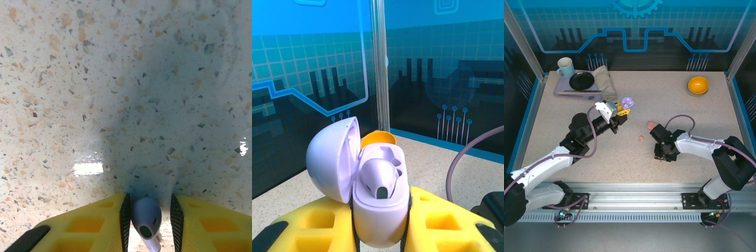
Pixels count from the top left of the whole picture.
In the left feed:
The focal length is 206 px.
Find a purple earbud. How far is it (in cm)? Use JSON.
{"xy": [146, 214], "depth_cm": 8.4}
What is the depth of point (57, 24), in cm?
7.2
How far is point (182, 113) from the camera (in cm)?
7.7
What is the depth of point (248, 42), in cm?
6.6
